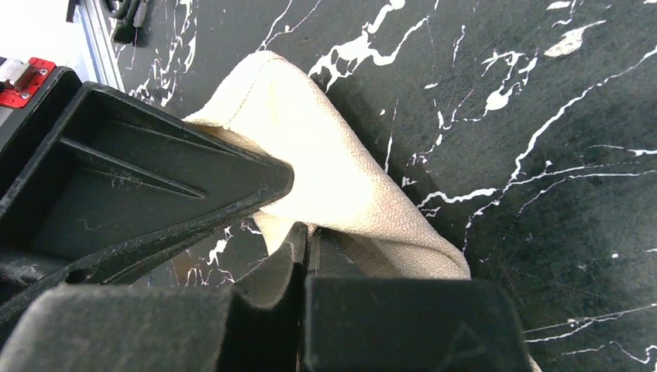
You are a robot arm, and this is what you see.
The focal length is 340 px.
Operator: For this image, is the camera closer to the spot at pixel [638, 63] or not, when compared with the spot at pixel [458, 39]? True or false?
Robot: True
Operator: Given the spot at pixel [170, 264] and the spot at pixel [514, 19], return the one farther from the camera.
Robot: The spot at pixel [170, 264]
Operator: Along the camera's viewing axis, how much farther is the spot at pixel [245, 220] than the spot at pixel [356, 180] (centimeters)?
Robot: 8.6 centimetres
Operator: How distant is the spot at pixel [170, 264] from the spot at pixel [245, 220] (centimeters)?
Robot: 14.2 centimetres
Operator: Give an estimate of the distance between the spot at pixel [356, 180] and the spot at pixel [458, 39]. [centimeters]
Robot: 5.9 centimetres
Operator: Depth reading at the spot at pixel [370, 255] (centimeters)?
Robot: 13.8 centimetres
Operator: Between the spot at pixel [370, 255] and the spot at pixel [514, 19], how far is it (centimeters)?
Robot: 9.5 centimetres
